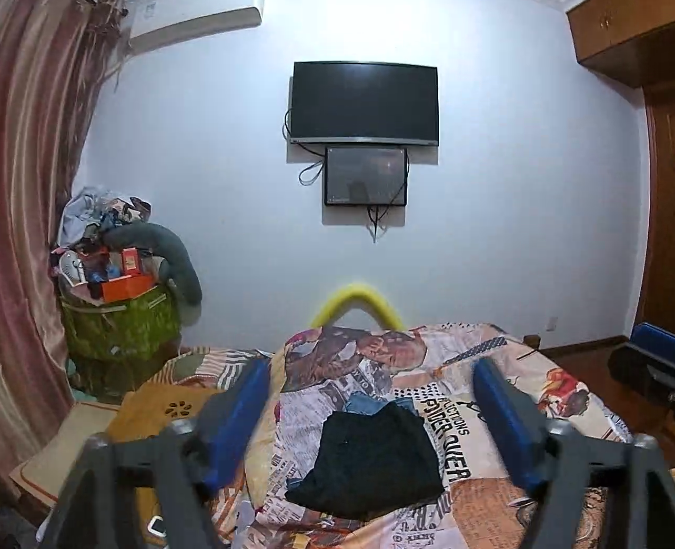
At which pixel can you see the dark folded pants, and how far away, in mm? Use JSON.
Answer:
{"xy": [374, 459], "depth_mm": 502}

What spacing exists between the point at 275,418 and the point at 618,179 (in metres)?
2.431

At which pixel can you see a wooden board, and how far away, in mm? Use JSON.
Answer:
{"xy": [159, 412], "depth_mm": 702}

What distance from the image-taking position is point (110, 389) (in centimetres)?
139.3

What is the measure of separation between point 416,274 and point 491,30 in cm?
155.4

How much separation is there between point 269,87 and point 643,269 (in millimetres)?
2756

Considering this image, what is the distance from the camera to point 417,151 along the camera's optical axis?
1.527m

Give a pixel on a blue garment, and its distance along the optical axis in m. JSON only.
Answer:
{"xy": [370, 404], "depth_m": 0.713}

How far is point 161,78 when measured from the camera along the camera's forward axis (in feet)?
4.661

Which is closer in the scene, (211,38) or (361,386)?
(361,386)

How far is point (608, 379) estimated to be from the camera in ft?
4.621

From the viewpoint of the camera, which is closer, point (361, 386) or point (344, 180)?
point (361, 386)

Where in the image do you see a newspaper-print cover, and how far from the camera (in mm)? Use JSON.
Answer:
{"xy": [501, 517], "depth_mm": 342}

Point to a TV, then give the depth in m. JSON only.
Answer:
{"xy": [363, 103], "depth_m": 1.416}

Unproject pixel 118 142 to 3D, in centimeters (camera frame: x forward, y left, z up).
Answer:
(149.0, 132.9, 77.3)

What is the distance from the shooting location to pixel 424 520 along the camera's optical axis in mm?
393

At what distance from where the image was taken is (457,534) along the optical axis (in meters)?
0.324

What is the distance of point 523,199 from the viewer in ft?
5.152

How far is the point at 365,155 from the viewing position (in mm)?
1467

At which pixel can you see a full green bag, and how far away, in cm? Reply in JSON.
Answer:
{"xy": [117, 317], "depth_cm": 122.1}

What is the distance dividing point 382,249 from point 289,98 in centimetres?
92.5

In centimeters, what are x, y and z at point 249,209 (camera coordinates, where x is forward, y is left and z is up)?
(159.2, 45.2, 33.1)
